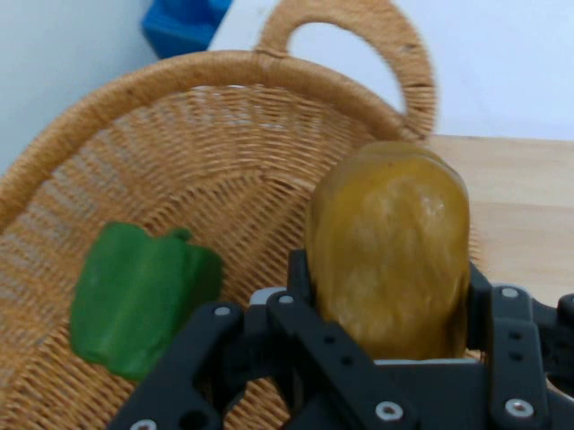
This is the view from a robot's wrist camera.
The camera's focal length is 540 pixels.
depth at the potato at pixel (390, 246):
0.15 m.
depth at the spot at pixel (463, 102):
0.39 m.
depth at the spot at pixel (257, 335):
0.14 m.
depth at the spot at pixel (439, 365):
0.12 m.
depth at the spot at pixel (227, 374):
0.14 m.
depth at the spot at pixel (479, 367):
0.12 m.
